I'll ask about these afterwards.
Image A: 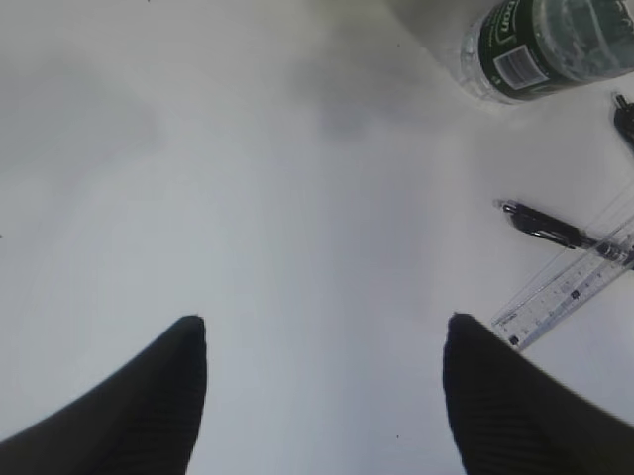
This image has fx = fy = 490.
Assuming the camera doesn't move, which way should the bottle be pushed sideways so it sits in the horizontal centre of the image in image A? left
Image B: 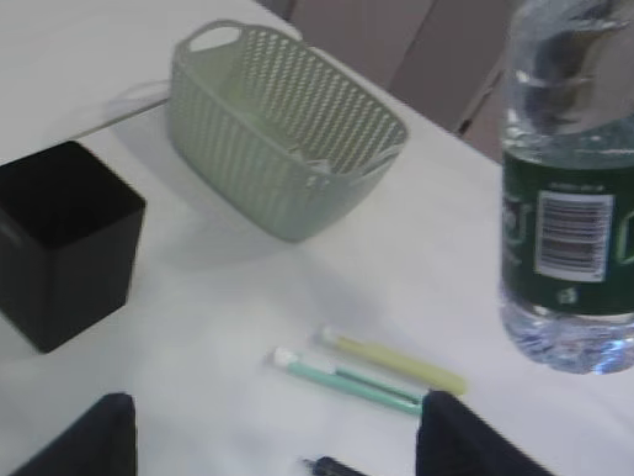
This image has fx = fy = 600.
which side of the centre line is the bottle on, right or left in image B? right
